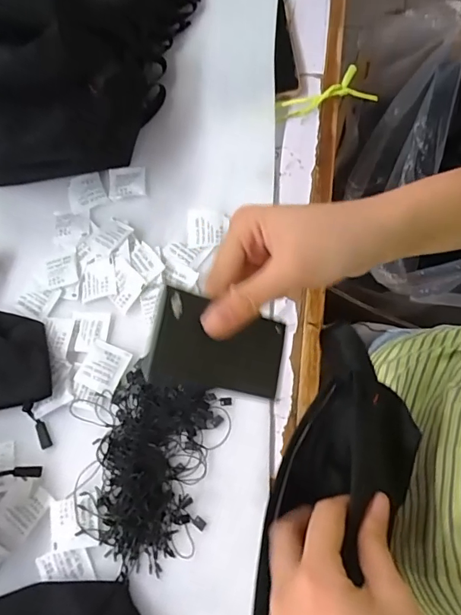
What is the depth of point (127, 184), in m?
0.48
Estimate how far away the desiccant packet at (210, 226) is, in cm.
45.2
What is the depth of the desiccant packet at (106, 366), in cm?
41.4
